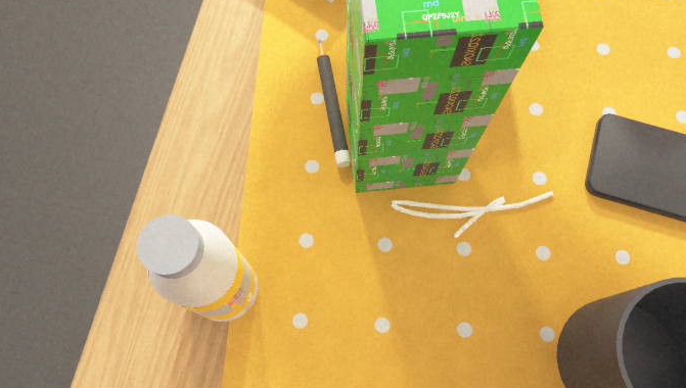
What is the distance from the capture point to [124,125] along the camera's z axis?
148.1cm

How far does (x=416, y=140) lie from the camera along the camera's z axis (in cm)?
35.8

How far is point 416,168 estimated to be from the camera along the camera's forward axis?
1.342 feet

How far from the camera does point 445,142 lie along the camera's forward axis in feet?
1.201

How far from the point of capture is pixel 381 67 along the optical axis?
0.269 meters

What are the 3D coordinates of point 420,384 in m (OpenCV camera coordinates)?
(0.054, 0.132, 0.407)

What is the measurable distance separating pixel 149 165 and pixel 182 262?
19.3 cm

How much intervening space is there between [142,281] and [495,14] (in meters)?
0.310

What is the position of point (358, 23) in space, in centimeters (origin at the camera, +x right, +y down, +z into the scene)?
(0.7, -7.9, 27.1)

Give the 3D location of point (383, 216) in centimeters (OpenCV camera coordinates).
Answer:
(3.1, 1.7, 44.3)

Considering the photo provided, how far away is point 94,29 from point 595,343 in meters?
1.551

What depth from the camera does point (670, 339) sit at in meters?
0.412

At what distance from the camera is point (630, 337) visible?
1.354 ft

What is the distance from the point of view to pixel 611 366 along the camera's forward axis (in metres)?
0.328

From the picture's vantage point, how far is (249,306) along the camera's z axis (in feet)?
1.378
